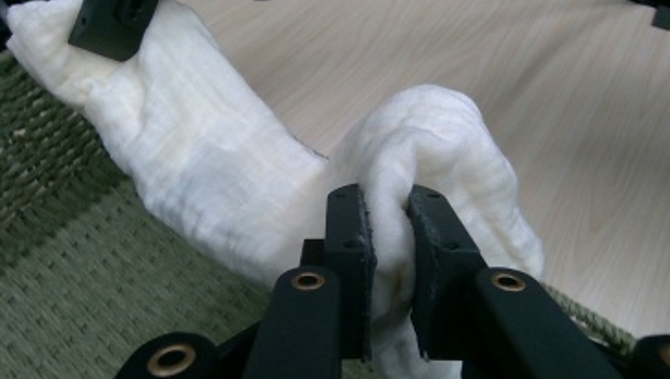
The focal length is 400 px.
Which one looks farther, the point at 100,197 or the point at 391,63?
the point at 391,63

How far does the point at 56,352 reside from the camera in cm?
26.7

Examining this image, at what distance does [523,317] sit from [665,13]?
60.6cm

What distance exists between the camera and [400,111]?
0.407ft

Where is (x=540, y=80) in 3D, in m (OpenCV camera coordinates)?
(0.217, -0.115, 0.413)

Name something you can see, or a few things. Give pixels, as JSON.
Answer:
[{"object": "fabric", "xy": [234, 184]}]

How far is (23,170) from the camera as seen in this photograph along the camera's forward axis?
30.4 cm

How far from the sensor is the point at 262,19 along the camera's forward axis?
0.474 m

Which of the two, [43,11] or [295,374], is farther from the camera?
[43,11]

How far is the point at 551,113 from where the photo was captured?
38.6 cm

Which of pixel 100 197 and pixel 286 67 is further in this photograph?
pixel 286 67

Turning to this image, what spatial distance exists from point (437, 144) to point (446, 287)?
1.92 inches

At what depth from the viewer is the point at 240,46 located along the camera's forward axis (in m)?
0.445

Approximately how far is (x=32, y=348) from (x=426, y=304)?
0.301 metres

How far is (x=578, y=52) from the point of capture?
0.438 metres

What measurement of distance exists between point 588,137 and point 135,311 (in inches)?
16.23

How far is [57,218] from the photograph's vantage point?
12.70 inches

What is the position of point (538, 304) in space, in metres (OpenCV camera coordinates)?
(0.033, 0.019, 0.064)
